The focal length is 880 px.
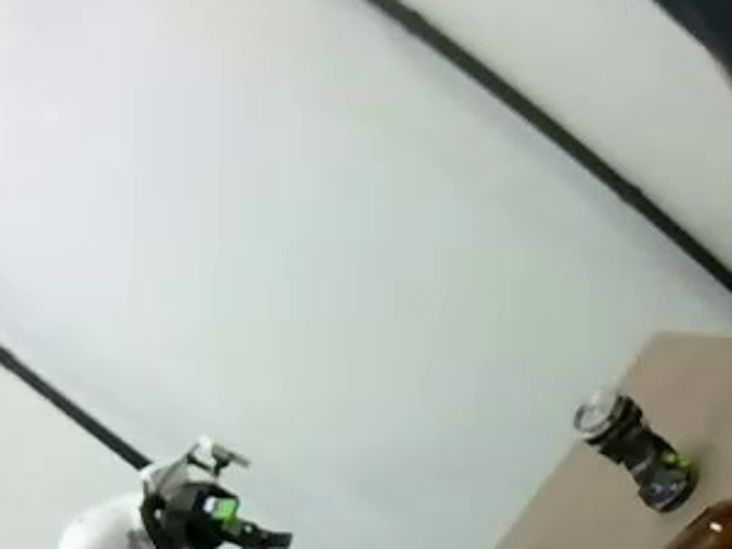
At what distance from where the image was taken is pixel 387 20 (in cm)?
155.3

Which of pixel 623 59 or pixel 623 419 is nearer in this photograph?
pixel 623 419

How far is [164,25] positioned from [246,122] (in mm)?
239

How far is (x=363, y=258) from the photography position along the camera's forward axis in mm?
1511

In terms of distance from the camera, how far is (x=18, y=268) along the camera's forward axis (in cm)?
145.1

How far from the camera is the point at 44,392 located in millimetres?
1425

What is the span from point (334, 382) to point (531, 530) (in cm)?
52.6

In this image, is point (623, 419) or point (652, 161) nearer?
point (623, 419)

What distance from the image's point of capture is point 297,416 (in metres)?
1.48

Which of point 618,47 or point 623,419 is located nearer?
point 623,419

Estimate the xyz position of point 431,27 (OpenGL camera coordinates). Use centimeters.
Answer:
(11.9, 45.2, -156.8)

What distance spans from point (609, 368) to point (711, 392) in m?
0.67

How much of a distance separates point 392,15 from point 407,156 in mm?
263

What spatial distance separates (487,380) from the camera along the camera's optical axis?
1.52 m

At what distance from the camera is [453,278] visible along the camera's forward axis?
1524 millimetres

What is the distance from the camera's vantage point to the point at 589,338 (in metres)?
1.54

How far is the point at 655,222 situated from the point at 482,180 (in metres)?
0.33

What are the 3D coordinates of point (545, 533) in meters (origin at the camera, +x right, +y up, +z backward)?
(0.217, -0.307, -1.009)

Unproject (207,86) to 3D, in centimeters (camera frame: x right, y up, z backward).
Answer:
(-27.4, 33.3, -150.9)

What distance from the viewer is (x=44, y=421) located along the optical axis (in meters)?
1.45

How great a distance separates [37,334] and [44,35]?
0.54 m
